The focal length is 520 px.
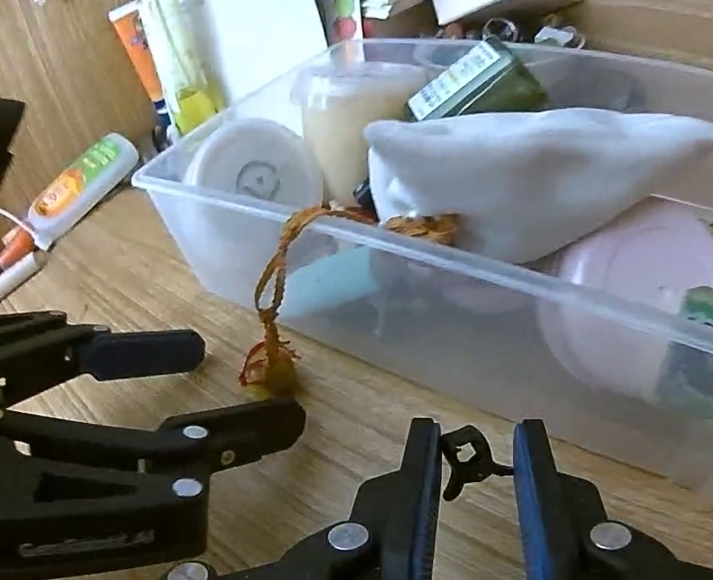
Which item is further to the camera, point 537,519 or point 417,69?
point 417,69

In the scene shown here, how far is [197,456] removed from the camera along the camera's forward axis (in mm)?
135

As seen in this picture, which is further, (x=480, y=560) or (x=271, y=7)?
(x=271, y=7)

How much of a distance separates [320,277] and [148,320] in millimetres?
138

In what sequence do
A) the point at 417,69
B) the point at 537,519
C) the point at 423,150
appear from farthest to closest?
the point at 417,69
the point at 423,150
the point at 537,519

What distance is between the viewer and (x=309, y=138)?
242mm

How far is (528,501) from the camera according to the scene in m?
0.088

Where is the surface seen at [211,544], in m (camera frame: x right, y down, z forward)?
(-0.056, 0.088, 0.167)

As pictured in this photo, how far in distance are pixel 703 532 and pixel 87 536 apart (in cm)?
16.8

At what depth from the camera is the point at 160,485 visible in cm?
11.2

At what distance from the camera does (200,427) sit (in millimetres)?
145

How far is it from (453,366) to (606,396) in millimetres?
53

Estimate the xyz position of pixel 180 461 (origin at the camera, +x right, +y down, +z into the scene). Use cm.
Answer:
(-5.0, 4.5, 13.2)

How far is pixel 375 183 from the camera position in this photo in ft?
0.533

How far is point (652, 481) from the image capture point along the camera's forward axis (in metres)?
0.139

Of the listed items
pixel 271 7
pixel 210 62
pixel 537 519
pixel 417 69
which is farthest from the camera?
pixel 210 62

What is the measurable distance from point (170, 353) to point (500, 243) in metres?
0.150

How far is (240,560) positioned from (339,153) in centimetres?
17.5

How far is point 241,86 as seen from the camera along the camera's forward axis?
15.46 inches

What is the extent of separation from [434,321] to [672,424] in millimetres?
73

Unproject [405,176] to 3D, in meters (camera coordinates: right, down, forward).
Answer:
(0.011, -0.026, 0.116)

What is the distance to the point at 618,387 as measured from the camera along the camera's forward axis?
11.8 centimetres
